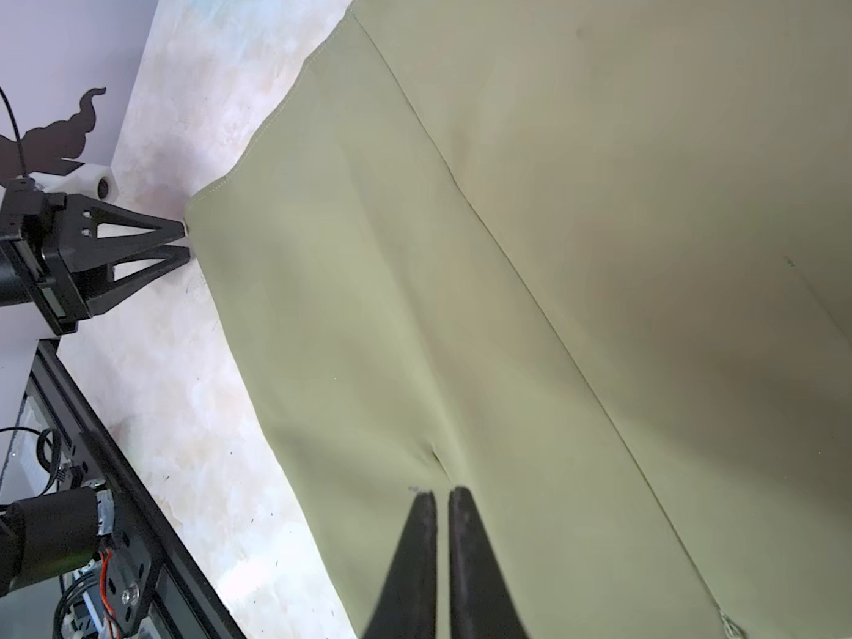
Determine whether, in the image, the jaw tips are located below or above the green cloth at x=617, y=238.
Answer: below
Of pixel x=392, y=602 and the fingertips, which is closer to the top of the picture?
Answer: the fingertips
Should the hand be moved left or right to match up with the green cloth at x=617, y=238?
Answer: right
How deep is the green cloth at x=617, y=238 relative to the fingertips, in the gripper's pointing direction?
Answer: 109 millimetres
